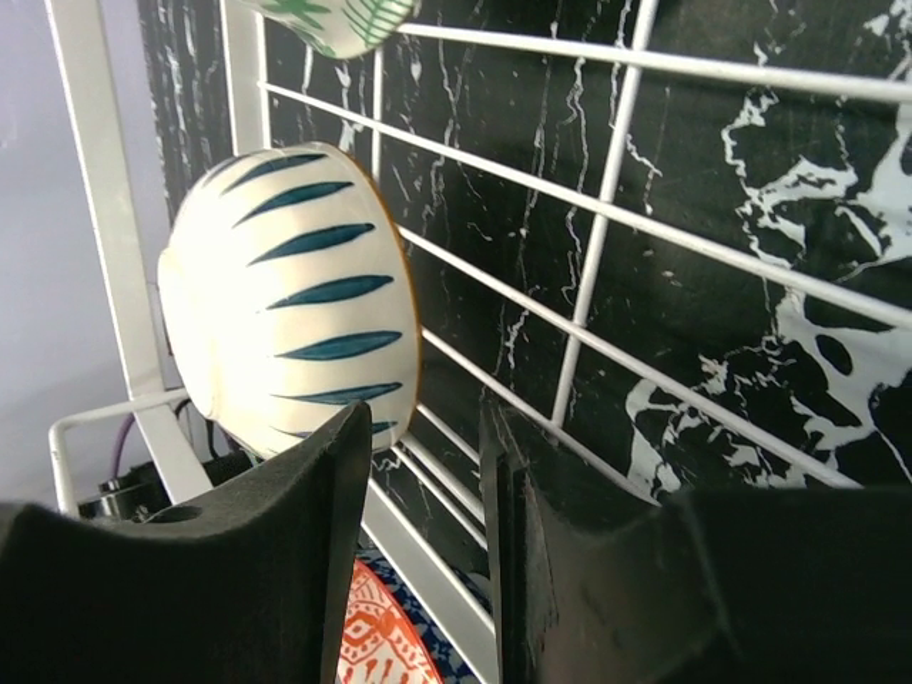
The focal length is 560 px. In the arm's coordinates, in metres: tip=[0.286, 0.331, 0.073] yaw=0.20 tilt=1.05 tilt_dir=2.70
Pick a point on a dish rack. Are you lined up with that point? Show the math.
Dish rack: at (77, 27)
Going straight down, the gripper lands at: (570, 365)
Gap right in the image ~ -0.108 m
Gap up in the image ~ 0.100 m
Image right, in the arm's axes = (cos(yaw), sin(yaw)) = (cos(0.20), sin(0.20)) = (0.980, 0.199)
Image up, in the arm's axes = (-sin(yaw), cos(yaw)) = (-0.199, 0.980)
Move = gap right * image right + gap up * image up = -0.108 * (0.980, 0.199) + 0.100 * (-0.199, 0.980) = (-0.126, 0.077) m
Goal = tip + move = (0.286, 0.331) + (-0.126, 0.077) = (0.160, 0.408) m
Distance to move = sqrt((-0.126)**2 + 0.077**2) = 0.148 m
Lined up (within 0.02 m)? 0.148 >= 0.02, so no
